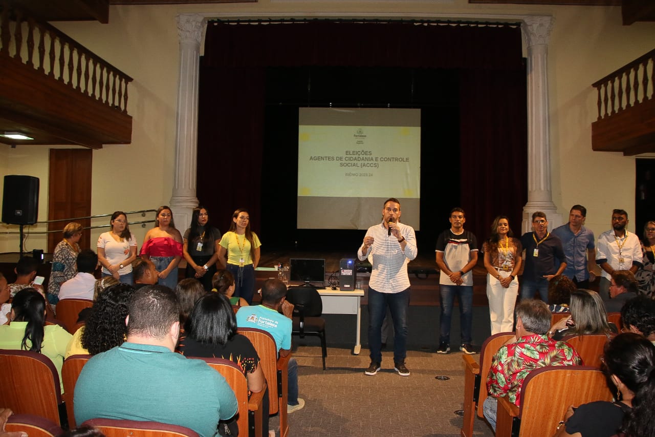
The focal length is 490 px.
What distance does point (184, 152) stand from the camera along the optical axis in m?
7.85

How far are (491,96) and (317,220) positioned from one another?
11.6 ft

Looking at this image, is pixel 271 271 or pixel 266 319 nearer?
pixel 266 319

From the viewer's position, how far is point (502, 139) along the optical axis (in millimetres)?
8000

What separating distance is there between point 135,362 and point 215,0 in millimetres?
7378

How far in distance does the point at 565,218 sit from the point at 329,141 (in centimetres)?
396

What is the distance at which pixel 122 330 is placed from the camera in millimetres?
2045

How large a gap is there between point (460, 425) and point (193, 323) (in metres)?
1.87

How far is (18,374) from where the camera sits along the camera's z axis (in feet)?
6.17

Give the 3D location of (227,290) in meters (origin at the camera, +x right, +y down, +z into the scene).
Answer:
(-0.69, 0.49, 3.36)

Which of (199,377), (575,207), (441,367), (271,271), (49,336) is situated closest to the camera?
(199,377)

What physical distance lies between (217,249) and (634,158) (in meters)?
6.67

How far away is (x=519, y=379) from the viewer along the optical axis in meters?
2.15

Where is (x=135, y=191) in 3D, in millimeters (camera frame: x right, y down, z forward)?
(-3191, -452, 8102)

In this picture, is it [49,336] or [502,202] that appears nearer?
[49,336]

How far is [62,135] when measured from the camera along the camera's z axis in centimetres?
702

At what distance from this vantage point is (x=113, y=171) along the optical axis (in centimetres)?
816

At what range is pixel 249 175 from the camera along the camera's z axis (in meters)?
8.27

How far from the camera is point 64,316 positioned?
3412mm

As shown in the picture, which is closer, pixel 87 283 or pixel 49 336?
pixel 49 336

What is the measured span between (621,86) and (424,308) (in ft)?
13.9

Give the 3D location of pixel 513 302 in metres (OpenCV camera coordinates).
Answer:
(1.80, 0.81, 4.71)

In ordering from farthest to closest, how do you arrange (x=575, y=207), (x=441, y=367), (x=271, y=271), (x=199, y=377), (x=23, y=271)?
(x=271, y=271)
(x=575, y=207)
(x=441, y=367)
(x=23, y=271)
(x=199, y=377)
